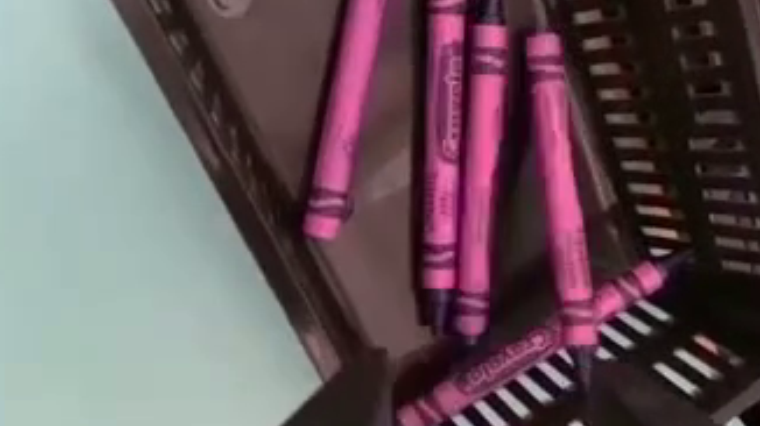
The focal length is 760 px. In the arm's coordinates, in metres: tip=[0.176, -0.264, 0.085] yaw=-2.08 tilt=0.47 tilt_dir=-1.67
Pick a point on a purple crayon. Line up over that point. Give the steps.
Purple crayon: pixel (329, 203)
Spot straight below the gripper: (325, 286)
Gap right in the picture: about -0.002 m
Gap up in the picture: about 0.020 m
Picture right, in the arm's axes = (cos(yaw), sin(yaw)) = (cos(-2.08), sin(-2.08)) = (-0.487, -0.873)
Picture up, in the arm's axes = (-sin(yaw), cos(yaw)) = (0.873, -0.487)
Move = gap right * picture right + gap up * picture up = -0.002 * (-0.487, -0.873) + 0.020 * (0.873, -0.487) = (0.018, -0.008) m
Target = tip + move = (0.176, -0.264) + (0.018, -0.008) = (0.194, -0.272) m
Length of the move = sqrt(0.018^2 + (-0.008)^2) = 0.01970 m
Lined up before the move (within 0.02 m)? 0.01970 < 0.02, so yes
